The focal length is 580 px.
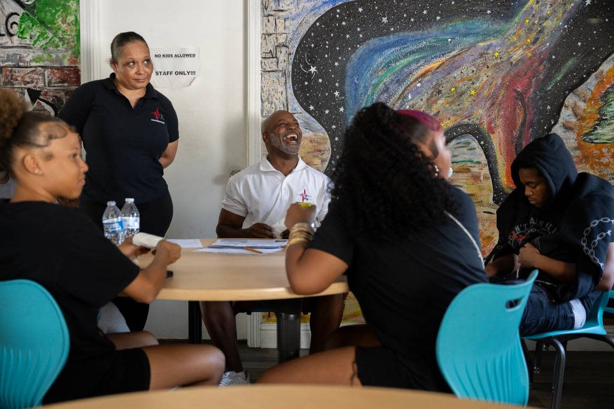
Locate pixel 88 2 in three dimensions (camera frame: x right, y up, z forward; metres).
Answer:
(-1.38, 1.28, 3.68)

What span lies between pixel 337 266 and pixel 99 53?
9.18 ft

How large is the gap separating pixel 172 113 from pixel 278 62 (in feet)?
2.68

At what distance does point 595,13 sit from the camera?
12.1 feet

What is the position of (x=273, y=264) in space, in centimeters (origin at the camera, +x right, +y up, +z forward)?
(-12, -22, 210)

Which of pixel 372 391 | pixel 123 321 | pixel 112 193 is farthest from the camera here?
pixel 112 193

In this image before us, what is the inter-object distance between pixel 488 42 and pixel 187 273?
272 centimetres

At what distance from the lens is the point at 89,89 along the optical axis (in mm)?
3098

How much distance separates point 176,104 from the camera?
3834mm

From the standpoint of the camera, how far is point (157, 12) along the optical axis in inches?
148

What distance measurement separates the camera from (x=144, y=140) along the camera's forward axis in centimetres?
315

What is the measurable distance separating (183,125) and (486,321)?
283 cm

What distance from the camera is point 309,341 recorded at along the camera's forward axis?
153 inches

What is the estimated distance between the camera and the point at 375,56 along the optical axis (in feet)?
12.3

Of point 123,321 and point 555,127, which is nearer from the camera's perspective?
point 123,321

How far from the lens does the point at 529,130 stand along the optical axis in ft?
12.4

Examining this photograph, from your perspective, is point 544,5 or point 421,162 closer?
point 421,162

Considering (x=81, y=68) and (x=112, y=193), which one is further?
(x=81, y=68)

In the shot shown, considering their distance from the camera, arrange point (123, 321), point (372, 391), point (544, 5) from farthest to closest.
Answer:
point (544, 5), point (123, 321), point (372, 391)

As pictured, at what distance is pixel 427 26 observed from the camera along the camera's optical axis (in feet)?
12.3

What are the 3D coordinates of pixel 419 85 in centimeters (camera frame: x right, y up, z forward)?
(73, 77, 378)

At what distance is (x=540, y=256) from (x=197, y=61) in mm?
2431

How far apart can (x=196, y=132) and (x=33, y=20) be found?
1.25m
